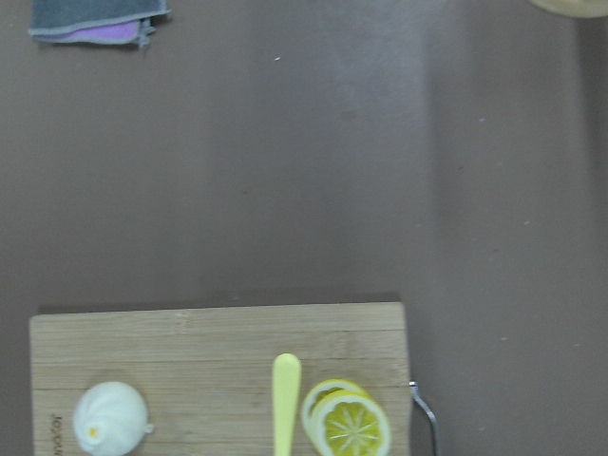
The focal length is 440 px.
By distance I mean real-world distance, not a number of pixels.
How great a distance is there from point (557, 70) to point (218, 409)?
0.394 m

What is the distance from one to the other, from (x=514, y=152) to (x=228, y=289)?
267mm

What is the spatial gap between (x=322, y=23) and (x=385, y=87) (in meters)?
0.080

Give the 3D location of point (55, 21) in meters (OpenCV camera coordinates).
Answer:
(-0.235, -0.193, 0.411)

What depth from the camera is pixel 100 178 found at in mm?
406

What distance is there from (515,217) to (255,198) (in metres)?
0.218

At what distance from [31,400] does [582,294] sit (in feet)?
1.605

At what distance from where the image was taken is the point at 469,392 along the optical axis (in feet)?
1.169

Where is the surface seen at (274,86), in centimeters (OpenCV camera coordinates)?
(-2.7, -12.3, 38.7)

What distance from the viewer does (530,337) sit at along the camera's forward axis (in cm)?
35.2

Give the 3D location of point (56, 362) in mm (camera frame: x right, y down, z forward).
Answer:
(-220, 120, 388)

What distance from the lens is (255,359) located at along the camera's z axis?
1.192ft

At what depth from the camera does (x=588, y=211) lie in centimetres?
35.0

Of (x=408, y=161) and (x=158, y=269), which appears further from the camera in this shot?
(x=158, y=269)

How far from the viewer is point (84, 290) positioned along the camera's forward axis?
1.325 ft

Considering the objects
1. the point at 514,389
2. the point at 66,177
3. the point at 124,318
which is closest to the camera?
the point at 514,389

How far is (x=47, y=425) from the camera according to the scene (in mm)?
386

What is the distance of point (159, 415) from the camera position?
37.3cm

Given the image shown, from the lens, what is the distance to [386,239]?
0.370m

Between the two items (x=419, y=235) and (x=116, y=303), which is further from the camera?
(x=116, y=303)

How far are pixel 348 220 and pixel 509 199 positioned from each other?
0.434 feet

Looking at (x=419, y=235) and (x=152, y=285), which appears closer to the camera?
(x=419, y=235)

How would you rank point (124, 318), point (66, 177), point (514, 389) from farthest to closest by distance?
point (66, 177) > point (124, 318) > point (514, 389)
